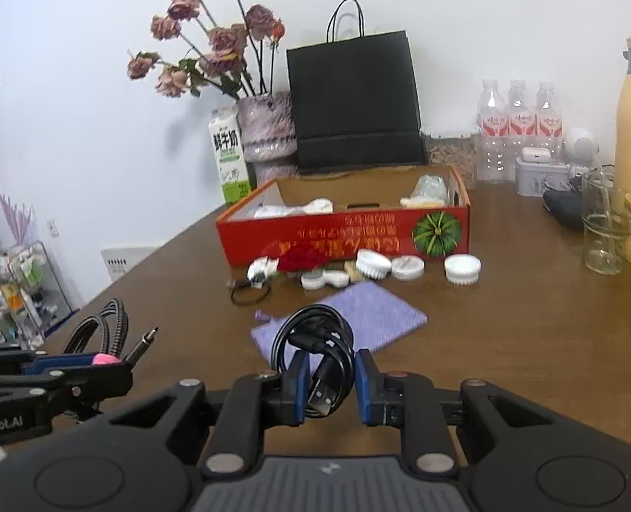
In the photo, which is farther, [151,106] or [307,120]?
[151,106]

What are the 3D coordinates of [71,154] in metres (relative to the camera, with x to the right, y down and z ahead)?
(-0.958, -0.407, 1.127)

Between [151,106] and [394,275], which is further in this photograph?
[151,106]

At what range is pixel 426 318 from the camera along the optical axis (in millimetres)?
316

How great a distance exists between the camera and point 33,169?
4.137ft

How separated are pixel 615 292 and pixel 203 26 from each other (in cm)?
100.5

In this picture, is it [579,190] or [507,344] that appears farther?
[579,190]

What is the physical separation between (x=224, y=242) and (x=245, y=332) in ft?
0.565

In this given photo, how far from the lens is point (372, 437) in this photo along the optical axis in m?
0.215

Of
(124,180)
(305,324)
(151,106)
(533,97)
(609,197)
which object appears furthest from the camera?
(124,180)

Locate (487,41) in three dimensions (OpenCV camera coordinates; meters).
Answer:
(0.351, -0.456, 0.587)

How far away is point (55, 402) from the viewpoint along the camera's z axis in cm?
13.0

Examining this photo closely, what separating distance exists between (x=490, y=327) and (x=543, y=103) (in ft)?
1.875

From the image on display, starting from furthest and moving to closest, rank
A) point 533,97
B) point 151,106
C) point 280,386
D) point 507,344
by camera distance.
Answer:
1. point 151,106
2. point 533,97
3. point 507,344
4. point 280,386

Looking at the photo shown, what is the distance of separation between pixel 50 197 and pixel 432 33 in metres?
1.609

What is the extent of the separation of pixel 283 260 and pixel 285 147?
39.8 centimetres

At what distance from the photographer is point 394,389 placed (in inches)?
3.75

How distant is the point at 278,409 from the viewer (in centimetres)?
8.8

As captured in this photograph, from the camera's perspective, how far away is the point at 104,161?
1083mm

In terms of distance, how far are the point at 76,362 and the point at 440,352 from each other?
26.8cm

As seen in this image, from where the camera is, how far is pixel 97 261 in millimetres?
1339

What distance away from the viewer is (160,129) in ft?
3.125

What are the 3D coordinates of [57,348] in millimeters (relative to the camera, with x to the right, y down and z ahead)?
(-351, 119, 380)
